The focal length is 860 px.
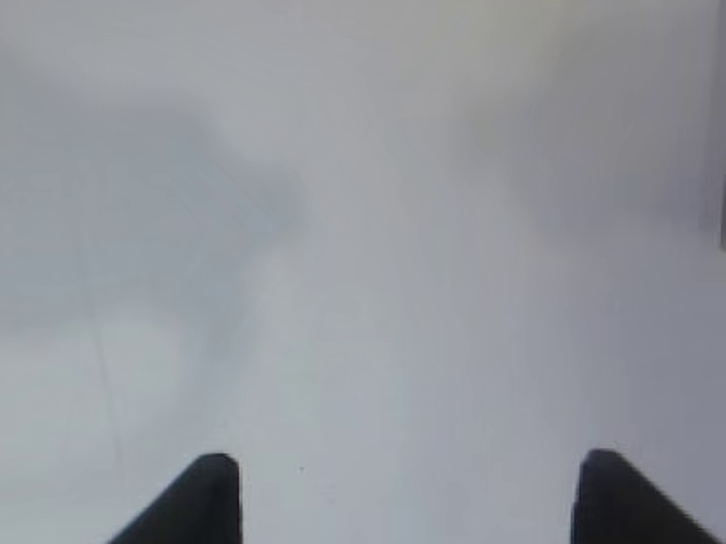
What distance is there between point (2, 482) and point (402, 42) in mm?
177

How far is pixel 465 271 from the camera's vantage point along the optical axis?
267 millimetres

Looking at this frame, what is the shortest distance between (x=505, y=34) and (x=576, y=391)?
115 millimetres

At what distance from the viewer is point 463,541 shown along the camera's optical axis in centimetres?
27.0

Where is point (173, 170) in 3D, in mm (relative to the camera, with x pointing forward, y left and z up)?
(259, 56, 30)

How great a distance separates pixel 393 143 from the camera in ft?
0.867

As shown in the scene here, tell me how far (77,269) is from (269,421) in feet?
0.238

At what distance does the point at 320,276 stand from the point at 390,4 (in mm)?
85

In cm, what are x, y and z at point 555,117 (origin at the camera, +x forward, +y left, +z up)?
(26.8, -6.0, 4.8)

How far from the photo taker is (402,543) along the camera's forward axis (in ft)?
0.880

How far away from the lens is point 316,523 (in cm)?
26.6

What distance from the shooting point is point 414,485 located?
0.879ft

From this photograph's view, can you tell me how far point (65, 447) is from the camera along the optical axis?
10.18 inches

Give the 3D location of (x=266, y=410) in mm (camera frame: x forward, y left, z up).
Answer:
(263, 30, -43)

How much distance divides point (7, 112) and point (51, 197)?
0.089 feet

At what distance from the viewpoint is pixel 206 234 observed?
0.854 feet

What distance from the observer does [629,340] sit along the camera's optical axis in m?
0.273
